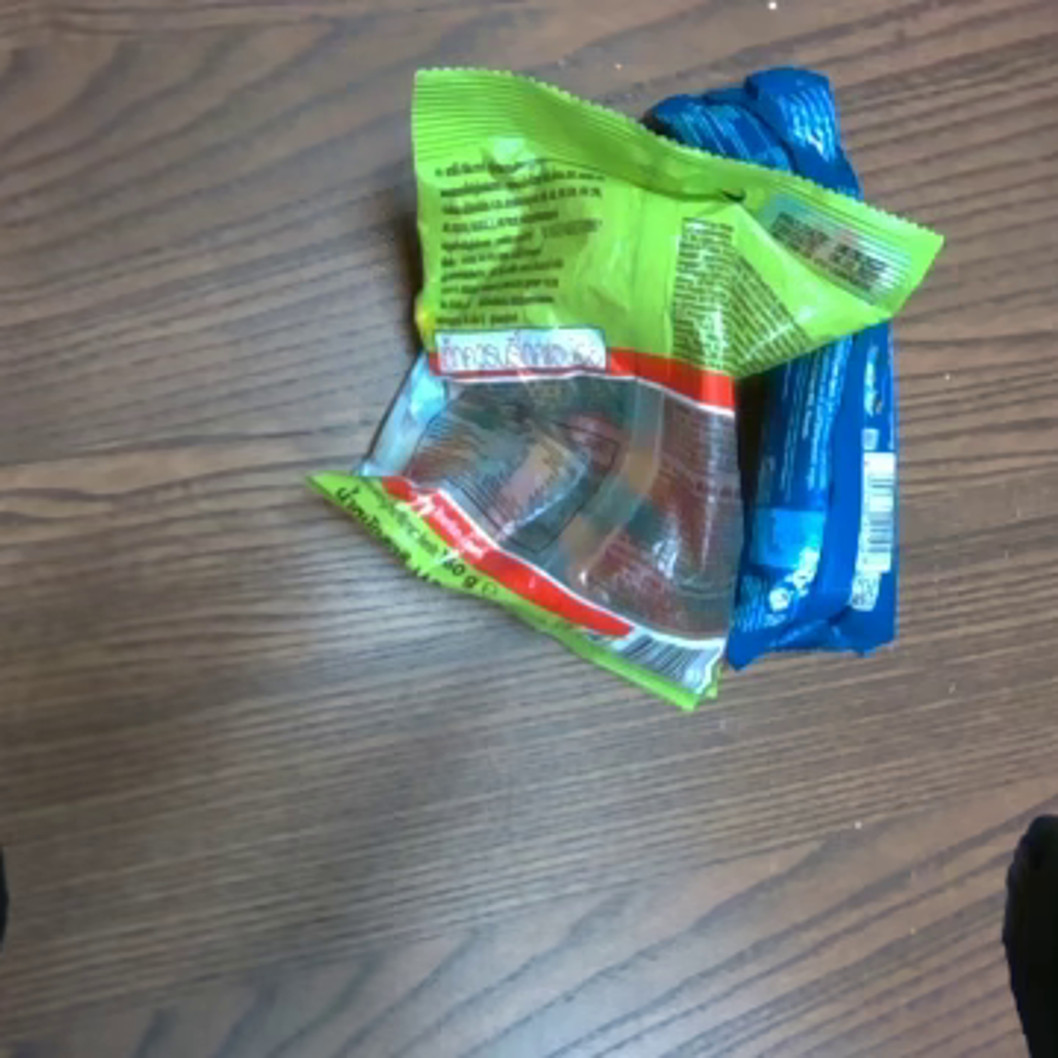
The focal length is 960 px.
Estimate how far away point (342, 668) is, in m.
0.288
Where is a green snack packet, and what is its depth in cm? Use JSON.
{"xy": [648, 265], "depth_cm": 24.6}
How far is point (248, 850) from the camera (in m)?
0.281
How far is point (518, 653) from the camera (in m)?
0.297
